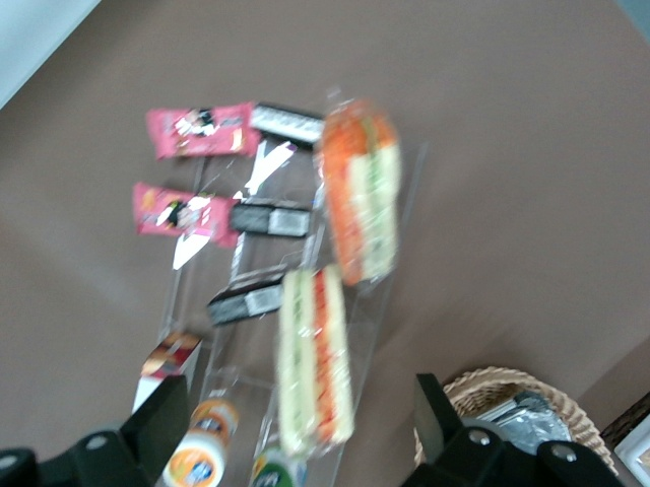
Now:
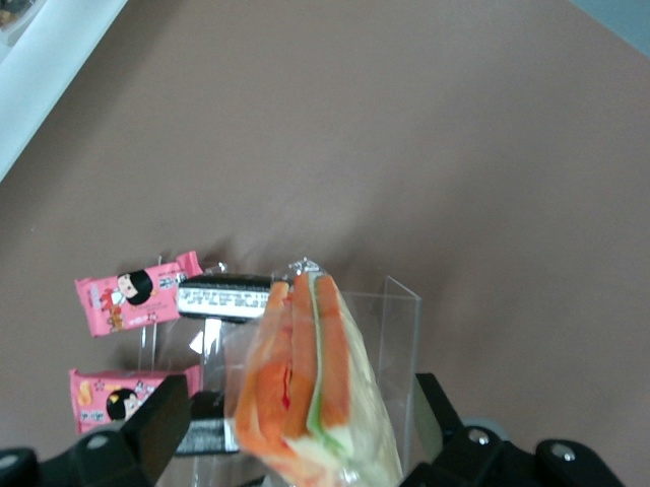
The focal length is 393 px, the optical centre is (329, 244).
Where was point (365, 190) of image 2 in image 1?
[390, 84]
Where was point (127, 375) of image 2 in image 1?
[183, 193]
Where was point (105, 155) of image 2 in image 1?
[176, 15]
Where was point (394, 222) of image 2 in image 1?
[409, 115]
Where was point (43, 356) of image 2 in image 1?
[102, 179]
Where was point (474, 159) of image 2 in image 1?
[482, 75]
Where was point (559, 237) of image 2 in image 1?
[533, 150]
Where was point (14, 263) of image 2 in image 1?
[85, 96]
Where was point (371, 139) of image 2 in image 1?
[403, 43]
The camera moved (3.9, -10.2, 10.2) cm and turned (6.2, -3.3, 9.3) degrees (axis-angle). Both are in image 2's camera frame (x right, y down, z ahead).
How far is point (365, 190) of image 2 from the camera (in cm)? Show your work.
Match in image 1: (390, 84)
Lens distortion: small
Without the rotation = (390, 84) rotated by (-6.2, 3.3, -9.3) degrees = (388, 121)
Parallax in y = 121 − 190 = -69 px
Pixels from centre = 121 − 244 = -123 px
Depth = (focal length × move down − pixels from centre × move ahead) ÷ parallax = (393 × (-10.2) − (-123) × 10.2) ÷ (-69) = (-4008.6 − (-1254.6)) ÷ (-69) = -2754 ÷ (-69) = 39.9 cm
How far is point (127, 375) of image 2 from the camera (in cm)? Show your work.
Match in image 1: (183, 193)
Lens distortion: small
Without the rotation = (183, 193) rotated by (-6.2, 3.3, -9.3) degrees = (206, 258)
Parallax in y = 258 − 375 = -117 px
Pixels from centre = 258 − 244 = 14 px
Depth = (focal length × move down − pixels from centre × move ahead) ÷ parallax = (393 × (-10.2) − 14 × 10.2) ÷ (-117) = (-4008.6 − 142.8) ÷ (-117) = -4151.4 ÷ (-117) = 35.5 cm
